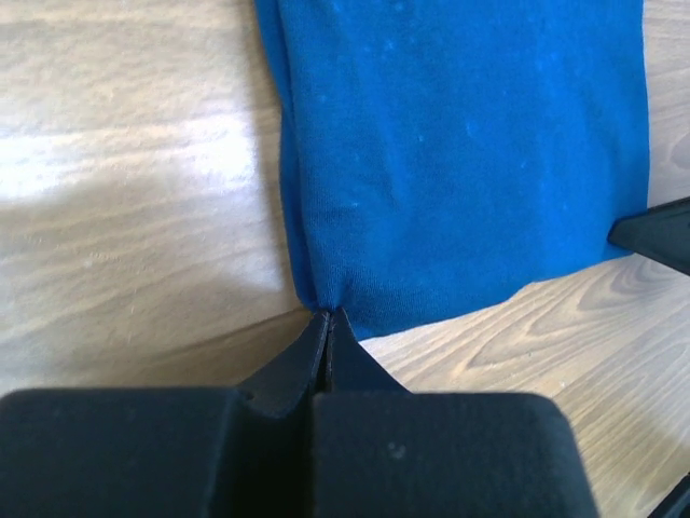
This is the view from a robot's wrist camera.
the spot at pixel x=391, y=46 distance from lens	15 centimeters
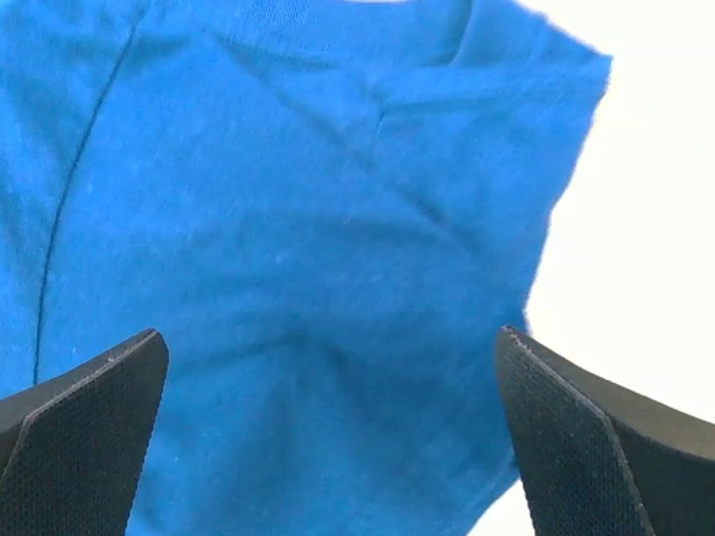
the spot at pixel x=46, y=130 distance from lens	21 centimeters
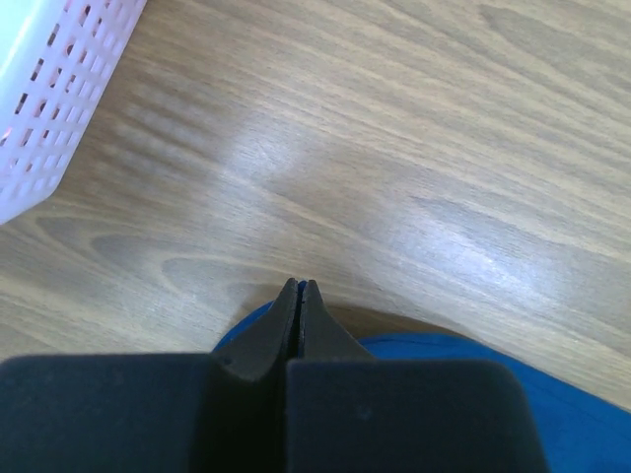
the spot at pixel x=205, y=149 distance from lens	18 centimeters
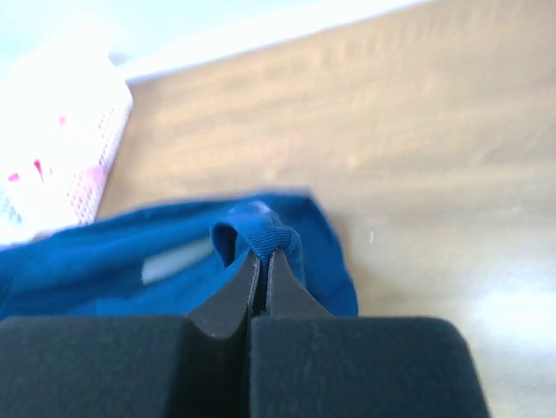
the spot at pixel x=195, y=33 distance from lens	59 centimeters
